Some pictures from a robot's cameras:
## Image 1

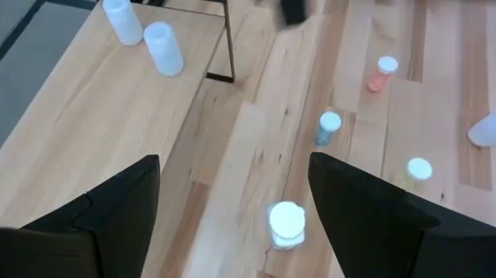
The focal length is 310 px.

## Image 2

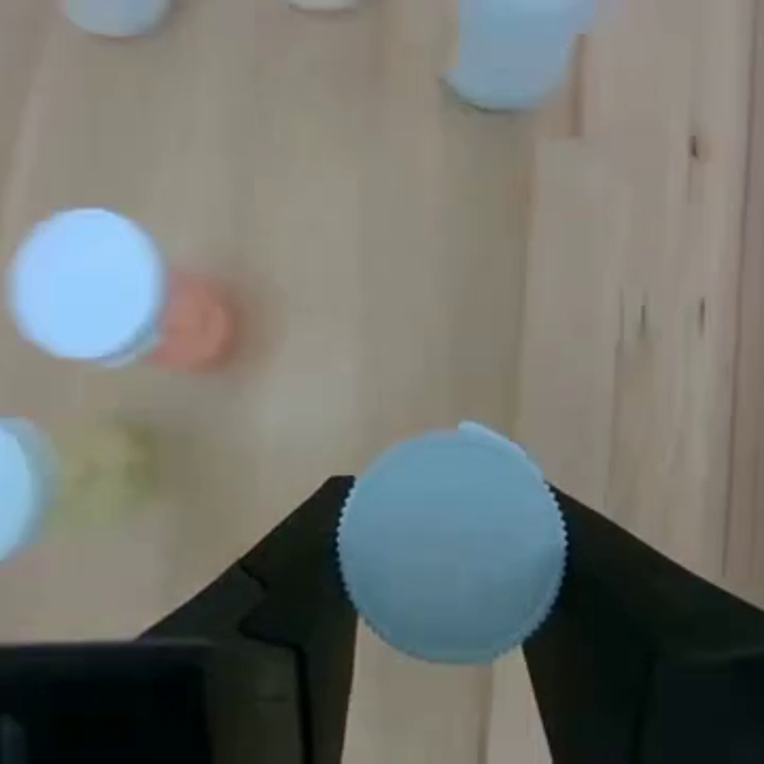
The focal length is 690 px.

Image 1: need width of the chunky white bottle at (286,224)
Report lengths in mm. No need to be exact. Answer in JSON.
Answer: {"estimate_mm": 40}
